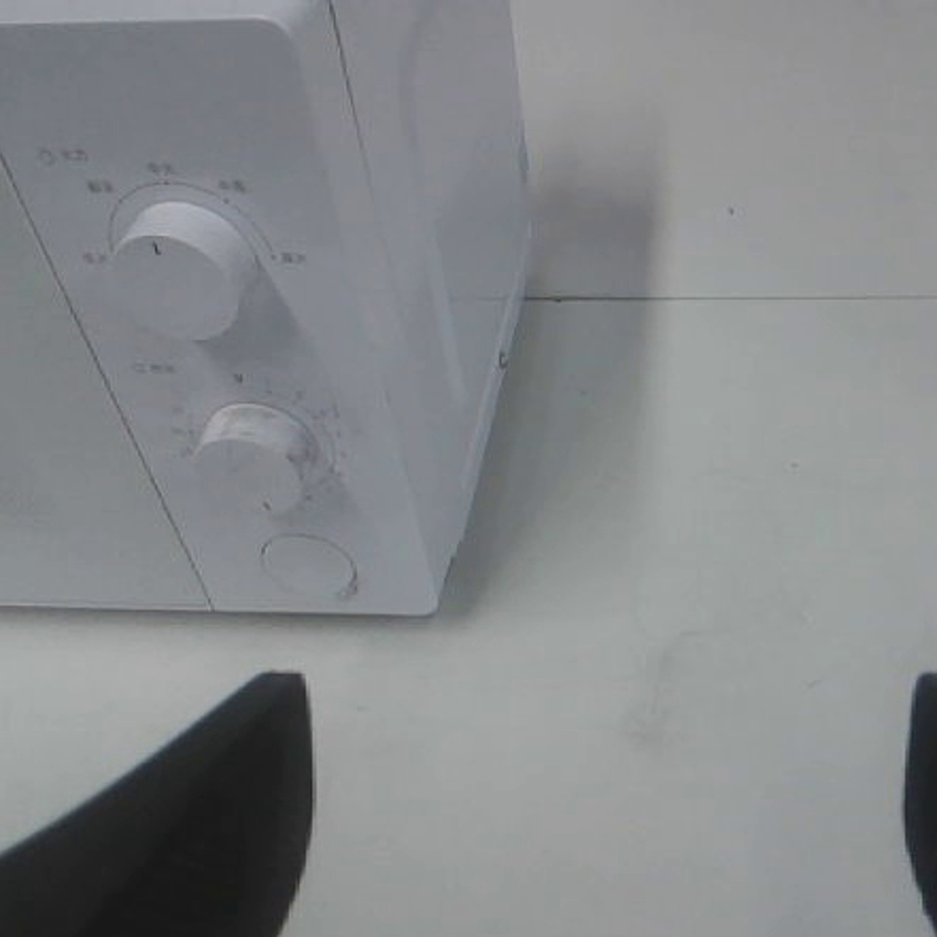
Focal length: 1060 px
**Keeping the gripper still, would the microwave at [232, 224] need to go left to be in line with it?
[A] Yes [B] No**
B

**If the microwave at [232, 224] had to go to where the round control at [183, 266] is, what would the move be in the camera's left/right, up/down and forward/back directions? Roughly is fine.**
11 mm to the left, then 13 mm down, then 7 mm back

**As seen in the frame, on which horizontal side of the round button at [307, 564] are the fingertips?
[A] right [B] left**
A

**Would the gripper fingertips undershoot the round button at [307, 564] given a forward move of 200 mm?
[A] Yes [B] No**
A

**If the robot picked up the round button at [307, 564], which way would it have to carry it in the image to reach the microwave at [232, 224], down or up?
[A] up [B] down**
A

